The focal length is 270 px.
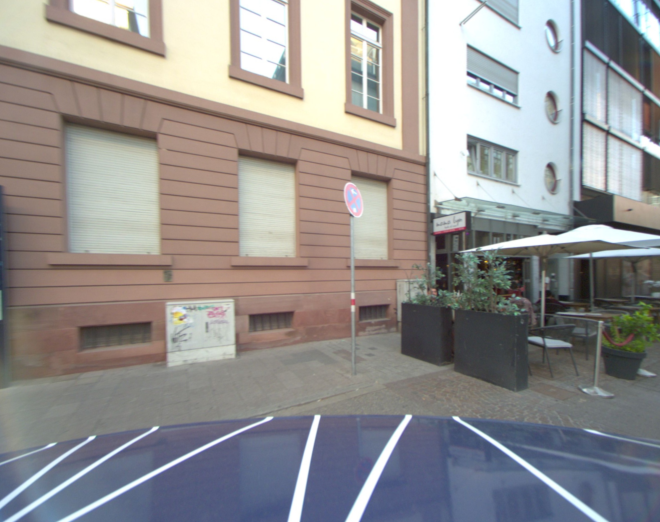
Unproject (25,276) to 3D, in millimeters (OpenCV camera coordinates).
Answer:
(-4535, 236, 3784)

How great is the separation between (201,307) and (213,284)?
0.48 metres

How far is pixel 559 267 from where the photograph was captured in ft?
39.9

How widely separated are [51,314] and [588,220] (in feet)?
50.5

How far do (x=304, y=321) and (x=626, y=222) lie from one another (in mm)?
14287

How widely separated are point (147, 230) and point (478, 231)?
921 cm

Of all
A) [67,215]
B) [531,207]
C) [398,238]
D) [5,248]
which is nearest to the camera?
[5,248]

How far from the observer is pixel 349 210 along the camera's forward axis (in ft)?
14.8

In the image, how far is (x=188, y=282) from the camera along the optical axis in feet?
15.9

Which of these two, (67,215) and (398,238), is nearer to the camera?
(67,215)

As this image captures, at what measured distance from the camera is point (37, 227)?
12.8 feet

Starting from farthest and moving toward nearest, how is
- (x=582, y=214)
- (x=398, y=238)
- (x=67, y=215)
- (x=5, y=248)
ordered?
(x=582, y=214)
(x=398, y=238)
(x=67, y=215)
(x=5, y=248)

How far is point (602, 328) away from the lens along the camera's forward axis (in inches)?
202

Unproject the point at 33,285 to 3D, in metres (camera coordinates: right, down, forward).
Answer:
(-4.44, 0.37, 3.80)

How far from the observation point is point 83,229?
4.33 m

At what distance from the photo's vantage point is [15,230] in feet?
12.3

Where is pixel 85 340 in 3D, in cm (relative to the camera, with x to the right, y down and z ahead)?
(-397, 129, 410)

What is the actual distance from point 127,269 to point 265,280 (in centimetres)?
238

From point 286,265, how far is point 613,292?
17.2 m

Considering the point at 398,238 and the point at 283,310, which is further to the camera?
the point at 398,238

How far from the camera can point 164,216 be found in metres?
4.73

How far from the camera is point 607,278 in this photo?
13647 mm

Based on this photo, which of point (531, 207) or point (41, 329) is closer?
point (41, 329)
